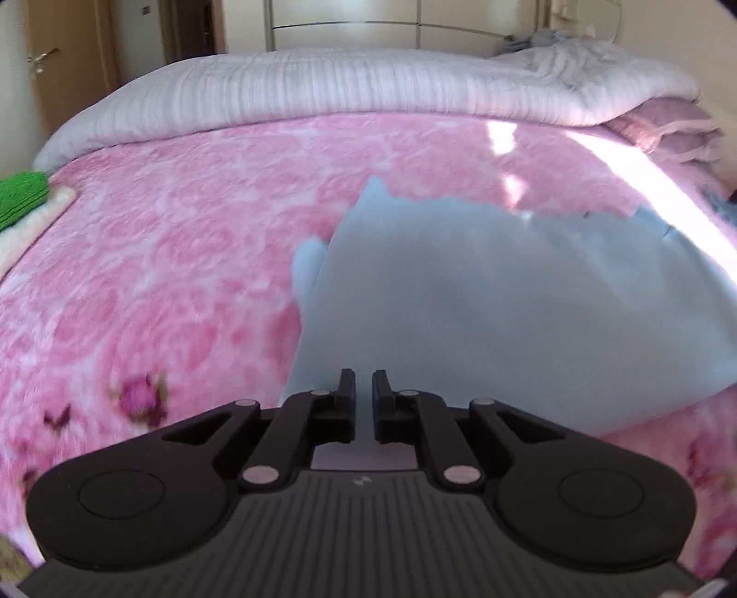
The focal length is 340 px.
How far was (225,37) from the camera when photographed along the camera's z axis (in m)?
1.231

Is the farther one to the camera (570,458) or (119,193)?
(119,193)

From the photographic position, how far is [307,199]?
0.367m

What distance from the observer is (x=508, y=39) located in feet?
4.564

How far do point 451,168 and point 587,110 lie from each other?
0.558 metres

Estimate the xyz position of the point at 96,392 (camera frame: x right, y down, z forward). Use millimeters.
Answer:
(-173, 62, 173)

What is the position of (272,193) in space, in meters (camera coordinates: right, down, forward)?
(-0.101, -0.121, 0.382)

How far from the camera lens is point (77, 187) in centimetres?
45.3

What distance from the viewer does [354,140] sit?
0.511m

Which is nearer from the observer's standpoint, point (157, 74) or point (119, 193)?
point (119, 193)

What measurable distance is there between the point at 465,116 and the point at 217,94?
50.8 cm

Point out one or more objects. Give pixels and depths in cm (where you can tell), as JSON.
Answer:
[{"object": "light blue garment", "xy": [507, 313]}, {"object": "striped grey-white duvet", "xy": [346, 88], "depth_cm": 58.4}, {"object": "pink flowered blanket", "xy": [161, 253], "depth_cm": 29.6}]

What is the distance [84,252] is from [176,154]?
0.293 meters

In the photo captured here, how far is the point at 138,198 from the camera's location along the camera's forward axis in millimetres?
399

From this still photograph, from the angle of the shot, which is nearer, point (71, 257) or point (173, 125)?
point (71, 257)

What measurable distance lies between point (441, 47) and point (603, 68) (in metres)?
1.188

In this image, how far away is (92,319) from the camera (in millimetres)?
224

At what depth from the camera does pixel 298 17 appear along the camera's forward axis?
1.363 metres
